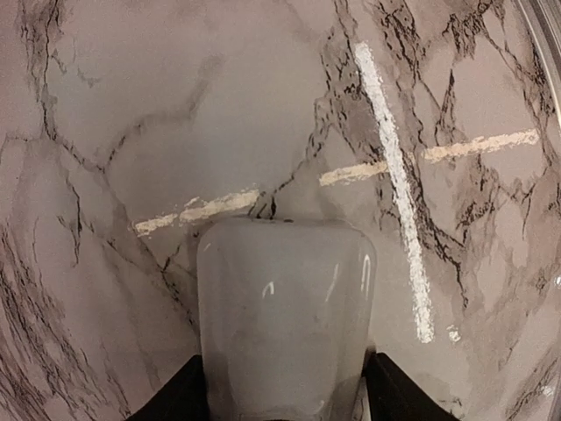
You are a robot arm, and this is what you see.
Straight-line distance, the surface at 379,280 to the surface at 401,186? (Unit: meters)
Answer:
0.031
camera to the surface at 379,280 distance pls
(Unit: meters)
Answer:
0.091
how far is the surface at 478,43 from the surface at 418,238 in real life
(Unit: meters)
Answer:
0.078
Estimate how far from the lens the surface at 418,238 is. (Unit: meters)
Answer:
0.089
